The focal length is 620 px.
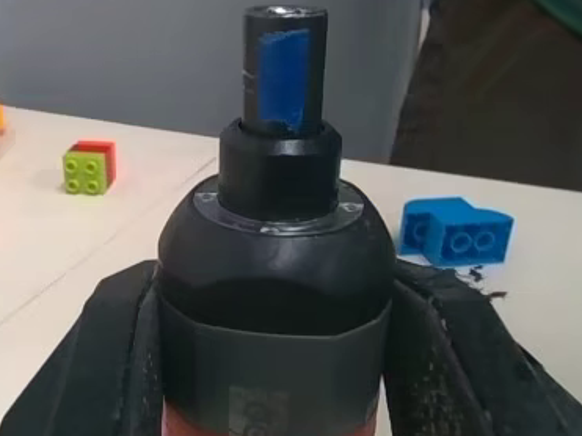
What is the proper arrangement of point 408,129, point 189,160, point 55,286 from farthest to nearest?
point 408,129 > point 189,160 > point 55,286

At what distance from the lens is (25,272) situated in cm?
36.1

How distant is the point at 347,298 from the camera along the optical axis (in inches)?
3.11

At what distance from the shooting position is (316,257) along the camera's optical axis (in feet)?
0.26

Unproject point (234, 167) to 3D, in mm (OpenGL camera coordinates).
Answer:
(-8, 7, -82)

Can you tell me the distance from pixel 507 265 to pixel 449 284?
0.35 m

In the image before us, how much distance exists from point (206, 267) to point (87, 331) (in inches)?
0.66

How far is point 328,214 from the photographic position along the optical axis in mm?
84

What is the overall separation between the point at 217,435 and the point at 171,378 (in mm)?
10

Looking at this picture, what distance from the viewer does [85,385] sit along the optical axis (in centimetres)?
6.5

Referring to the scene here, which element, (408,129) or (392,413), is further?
(408,129)

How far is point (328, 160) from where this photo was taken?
8.2 centimetres

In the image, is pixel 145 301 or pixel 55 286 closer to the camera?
pixel 145 301

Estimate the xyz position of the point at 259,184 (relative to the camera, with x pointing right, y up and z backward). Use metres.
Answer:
(-0.004, 0.004, -0.080)

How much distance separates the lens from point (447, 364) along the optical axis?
7.2 centimetres

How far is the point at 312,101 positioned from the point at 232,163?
0.01 meters

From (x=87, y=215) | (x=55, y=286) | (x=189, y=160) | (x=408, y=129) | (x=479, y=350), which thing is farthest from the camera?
(x=408, y=129)

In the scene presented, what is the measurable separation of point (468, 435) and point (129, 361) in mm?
38

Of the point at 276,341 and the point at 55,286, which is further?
the point at 55,286

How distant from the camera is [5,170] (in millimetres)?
523

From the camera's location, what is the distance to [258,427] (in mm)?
84

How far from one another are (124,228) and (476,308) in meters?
0.37

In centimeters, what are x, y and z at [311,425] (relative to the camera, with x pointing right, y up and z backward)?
(0.3, -2.8, -8.5)
